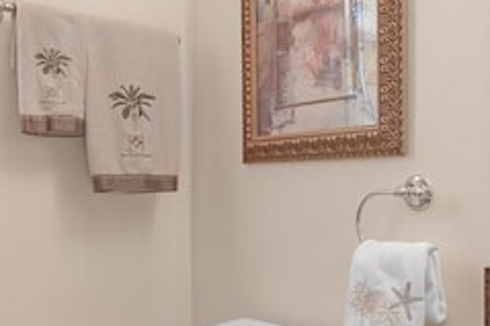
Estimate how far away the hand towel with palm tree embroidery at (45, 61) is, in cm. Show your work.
Opposite edges: (48, 6), (51, 136)
Real size ≈ 29.8 cm
Apparent size = sqrt((51 - 48)^2 + (136 - 6)^2) = 130 px
Focal length ≈ 660 px
Distance = focal length * real size / apparent size = 660 * 29.8 / 130 = 151.3 cm
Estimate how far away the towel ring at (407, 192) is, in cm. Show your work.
Opposite edges: (354, 222), (430, 184)
Real size ≈ 16.8 cm
Apparent size = sqrt((430 - 354)^2 + (222 - 184)^2) = 85 px
Distance = focal length * real size / apparent size = 660 * 16.8 / 85 = 130.4 cm
